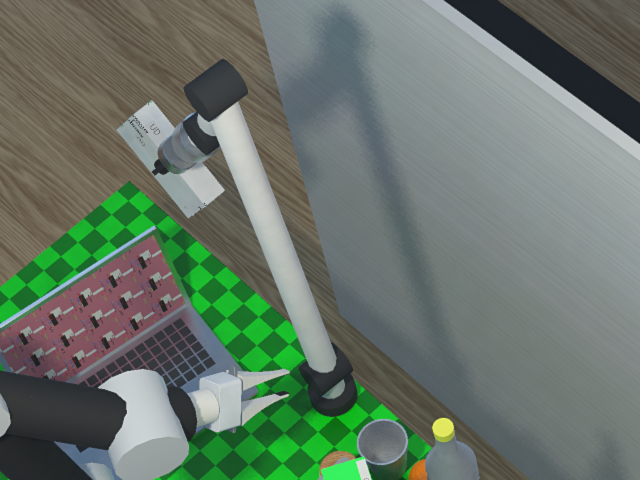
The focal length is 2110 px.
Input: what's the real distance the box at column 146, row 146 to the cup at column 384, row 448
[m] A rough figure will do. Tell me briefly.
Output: They're about 0.6 meters apart.
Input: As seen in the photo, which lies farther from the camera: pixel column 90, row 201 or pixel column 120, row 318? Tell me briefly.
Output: The more distant is pixel column 90, row 201.
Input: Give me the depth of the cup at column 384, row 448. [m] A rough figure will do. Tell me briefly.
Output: Around 3.3 meters.
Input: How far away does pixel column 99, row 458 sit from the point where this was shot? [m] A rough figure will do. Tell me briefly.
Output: It's 3.4 meters away.
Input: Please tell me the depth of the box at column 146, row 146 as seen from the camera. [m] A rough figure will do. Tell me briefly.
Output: Around 3.3 meters.
